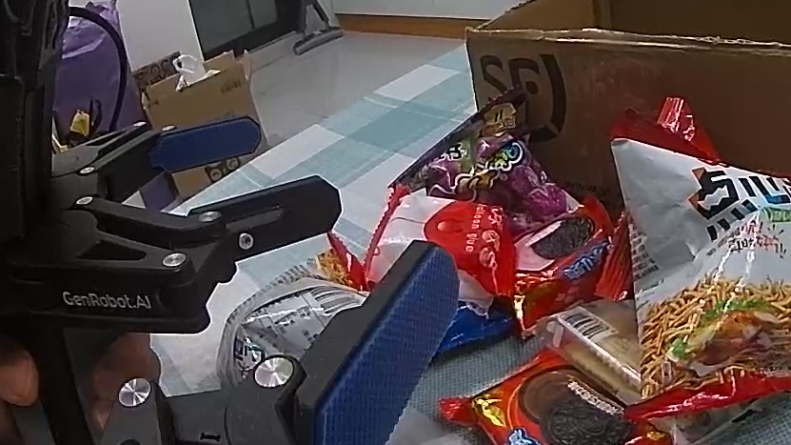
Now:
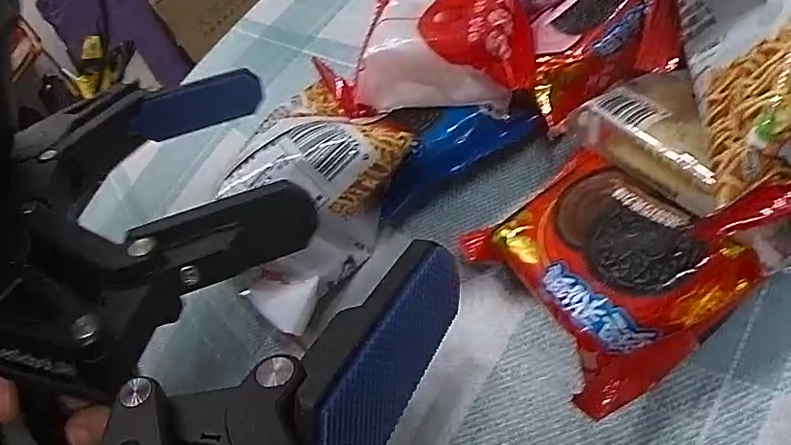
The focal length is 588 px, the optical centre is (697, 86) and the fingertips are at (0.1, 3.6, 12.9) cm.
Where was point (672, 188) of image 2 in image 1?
[614, 386]
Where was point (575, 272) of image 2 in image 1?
[533, 436]
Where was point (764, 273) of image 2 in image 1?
out of view
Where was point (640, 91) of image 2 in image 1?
[596, 312]
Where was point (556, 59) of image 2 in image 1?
[532, 276]
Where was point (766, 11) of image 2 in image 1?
[692, 267]
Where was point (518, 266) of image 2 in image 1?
[488, 426]
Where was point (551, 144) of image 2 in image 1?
[522, 341]
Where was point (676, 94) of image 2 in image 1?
[623, 318]
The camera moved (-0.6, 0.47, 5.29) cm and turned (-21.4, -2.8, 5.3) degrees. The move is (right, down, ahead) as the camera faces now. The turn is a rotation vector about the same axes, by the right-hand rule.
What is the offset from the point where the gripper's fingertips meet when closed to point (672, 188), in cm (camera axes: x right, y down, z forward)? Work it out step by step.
Same point in image 1: (614, 386)
Lens distortion: too large to triangulate
Estimated depth ≈ 14.4 cm
Right of the camera = (x − centre x) × depth ÷ focal length = (672 − 697) × 14.4 ÷ 588 = -0.6 cm
Down from the camera = (y − centre y) × depth ÷ focal length = (188 − 86) × 14.4 ÷ 588 = 2.5 cm
From the fingertips = (right, down, depth) − fingertips = (-0.6, 2.5, 14.4) − (0.1, 3.6, 12.9) = (-0.7, -1.1, 1.5) cm
Would closing now pinch that exact spot? no
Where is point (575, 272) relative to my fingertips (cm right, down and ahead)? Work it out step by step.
Same point in image 1: (533, 436)
Lens distortion: too large to triangulate
Estimated depth ≈ 13.5 cm
Right of the camera ≈ -3.0 cm
Down from the camera ≈ 4.5 cm
From the fingertips = (right, down, depth) − fingertips = (-3.0, 4.5, 13.5) − (0.1, 3.6, 12.9) = (-3.1, 0.9, 0.6) cm
Would closing now pinch that exact spot? maybe
